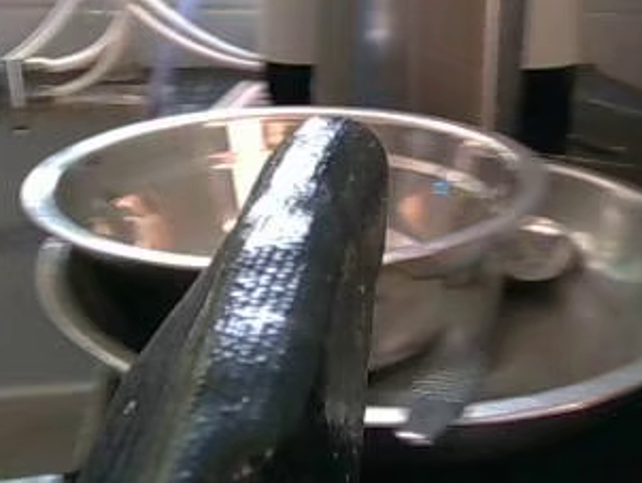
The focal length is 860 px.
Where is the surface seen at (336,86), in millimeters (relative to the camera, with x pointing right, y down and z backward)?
(9, -80, -440)

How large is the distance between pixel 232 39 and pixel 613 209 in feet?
1.292

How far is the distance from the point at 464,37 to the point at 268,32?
161 millimetres

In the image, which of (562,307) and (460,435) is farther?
(562,307)

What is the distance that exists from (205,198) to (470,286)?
0.098 m

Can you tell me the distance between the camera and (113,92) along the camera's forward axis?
0.597 metres

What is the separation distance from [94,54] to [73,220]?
0.948 feet

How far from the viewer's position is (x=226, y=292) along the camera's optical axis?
2.65 inches

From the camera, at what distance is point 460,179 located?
0.962 ft

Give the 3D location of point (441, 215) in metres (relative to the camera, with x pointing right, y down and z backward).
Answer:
(0.042, -0.009, -0.292)

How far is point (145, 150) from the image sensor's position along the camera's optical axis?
28.6 cm

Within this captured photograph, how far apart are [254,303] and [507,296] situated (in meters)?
0.214

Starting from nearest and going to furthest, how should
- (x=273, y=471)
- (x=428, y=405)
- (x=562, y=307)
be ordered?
(x=273, y=471), (x=428, y=405), (x=562, y=307)

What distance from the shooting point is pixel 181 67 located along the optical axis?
23.78 inches

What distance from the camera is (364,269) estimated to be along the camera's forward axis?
0.081 meters

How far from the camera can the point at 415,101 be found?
1.409 feet

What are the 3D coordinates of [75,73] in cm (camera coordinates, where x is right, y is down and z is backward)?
(-14.1, -9.8, -50.8)

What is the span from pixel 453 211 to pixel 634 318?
0.225ft

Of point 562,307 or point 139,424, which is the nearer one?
point 139,424

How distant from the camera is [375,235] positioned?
0.088m

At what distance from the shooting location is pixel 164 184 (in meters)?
0.284

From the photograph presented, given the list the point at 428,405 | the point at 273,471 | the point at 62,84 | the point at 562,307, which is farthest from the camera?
the point at 62,84

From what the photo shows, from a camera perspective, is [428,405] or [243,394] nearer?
[243,394]
